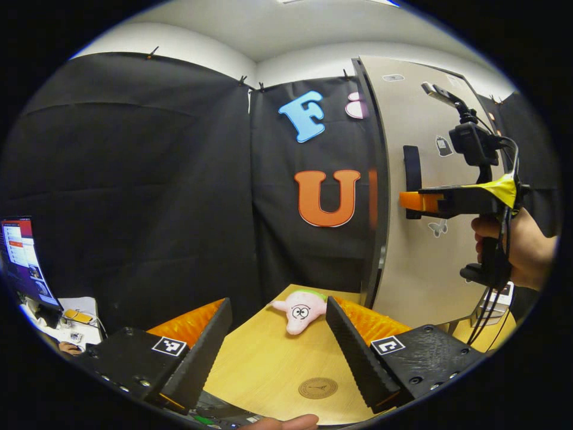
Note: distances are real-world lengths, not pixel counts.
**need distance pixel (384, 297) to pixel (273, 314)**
440 millimetres

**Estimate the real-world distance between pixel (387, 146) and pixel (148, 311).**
1092 millimetres

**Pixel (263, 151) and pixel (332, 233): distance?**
613 millimetres

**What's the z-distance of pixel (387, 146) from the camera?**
358 millimetres

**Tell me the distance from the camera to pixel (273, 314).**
649 millimetres

